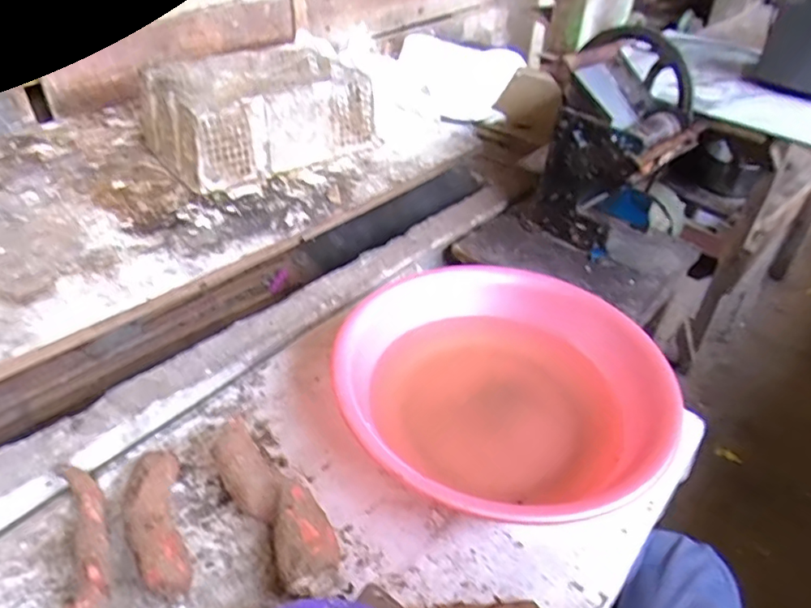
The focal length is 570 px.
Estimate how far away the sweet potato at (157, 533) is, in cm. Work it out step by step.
Edges: (149, 451), (167, 599)
Real size ~ 16.1 cm
Apparent size = sqrt((167 - 149)**2 + (599 - 451)**2) = 149 px
Depth = focal length * real size / apparent size = 570 * 16.1 / 149 = 61.6 cm
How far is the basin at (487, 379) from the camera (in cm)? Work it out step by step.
Edges: (335, 394), (681, 394)
Real size ~ 45.4 cm
Apparent size = 681 - 335 = 346 px
Depth = focal length * real size / apparent size = 570 * 45.4 / 346 = 74.8 cm
